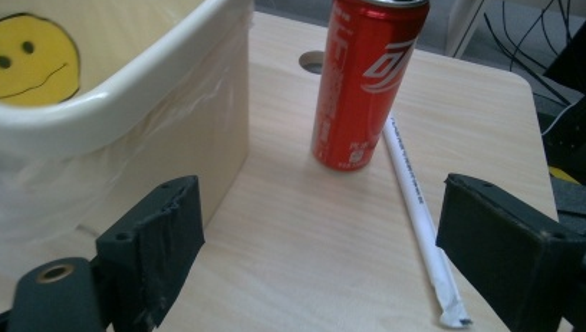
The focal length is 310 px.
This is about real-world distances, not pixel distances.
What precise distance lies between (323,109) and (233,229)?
114 millimetres

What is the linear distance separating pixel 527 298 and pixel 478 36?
80.29 inches

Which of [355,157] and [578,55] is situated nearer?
[355,157]

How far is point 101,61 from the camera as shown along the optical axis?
26.2 centimetres

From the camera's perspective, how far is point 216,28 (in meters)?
0.148

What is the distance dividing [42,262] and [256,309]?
15.3 cm

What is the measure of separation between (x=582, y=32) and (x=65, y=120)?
1.531 metres

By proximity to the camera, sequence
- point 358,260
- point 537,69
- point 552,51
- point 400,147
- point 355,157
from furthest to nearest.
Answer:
1. point 552,51
2. point 537,69
3. point 400,147
4. point 355,157
5. point 358,260

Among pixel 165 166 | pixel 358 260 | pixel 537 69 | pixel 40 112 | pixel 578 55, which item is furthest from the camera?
pixel 537 69

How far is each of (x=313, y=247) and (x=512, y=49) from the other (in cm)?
192.3

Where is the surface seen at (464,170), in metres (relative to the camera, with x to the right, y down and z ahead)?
(0.159, 0.004, 0.288)

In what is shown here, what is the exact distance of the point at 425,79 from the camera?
37.1cm

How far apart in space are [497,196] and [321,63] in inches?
13.66

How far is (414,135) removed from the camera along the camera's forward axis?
31.1cm

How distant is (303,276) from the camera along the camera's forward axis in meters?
0.219

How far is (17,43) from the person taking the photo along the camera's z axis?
0.207 meters

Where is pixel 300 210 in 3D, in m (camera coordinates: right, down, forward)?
(0.006, 0.036, 0.252)

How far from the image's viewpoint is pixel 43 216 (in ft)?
0.444

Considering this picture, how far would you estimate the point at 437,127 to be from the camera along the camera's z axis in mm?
321

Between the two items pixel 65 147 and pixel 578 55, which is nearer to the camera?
pixel 65 147

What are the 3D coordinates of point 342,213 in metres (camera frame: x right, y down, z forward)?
(0.040, 0.038, 0.252)

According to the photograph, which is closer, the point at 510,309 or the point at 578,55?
the point at 510,309

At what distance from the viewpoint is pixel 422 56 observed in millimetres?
402
